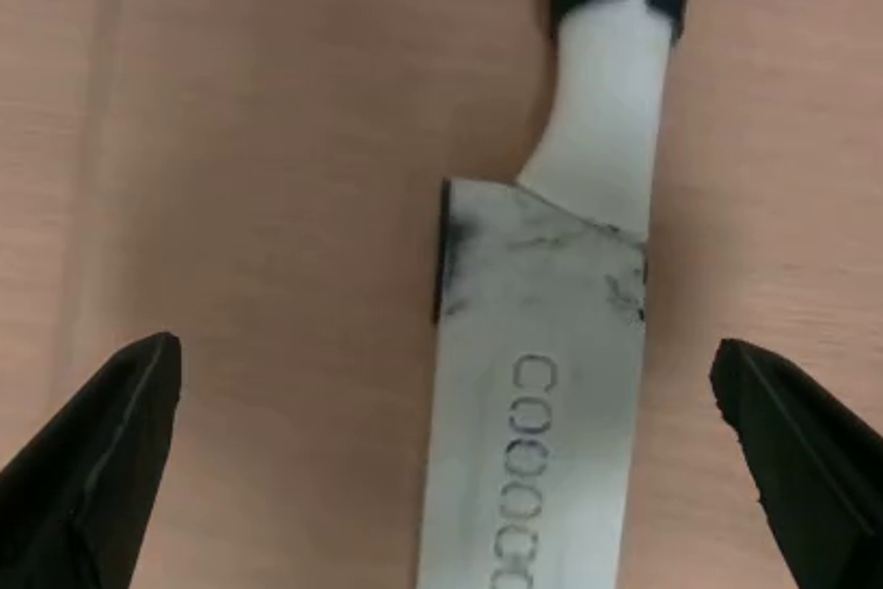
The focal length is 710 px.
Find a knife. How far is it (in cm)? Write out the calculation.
Pixel: (545, 525)
Endpoints: (436, 354), (642, 377)
Size in pixels = √((642 - 436)² + (377 - 354)²) = 207 px
Physical size ≈ 4.5 cm
Depth = focal length · physical size / size in pixels = 710 · 4.5 / 207 = 15.4 cm
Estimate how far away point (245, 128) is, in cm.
16.7
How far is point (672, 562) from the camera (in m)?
0.170
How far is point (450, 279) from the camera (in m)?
0.150
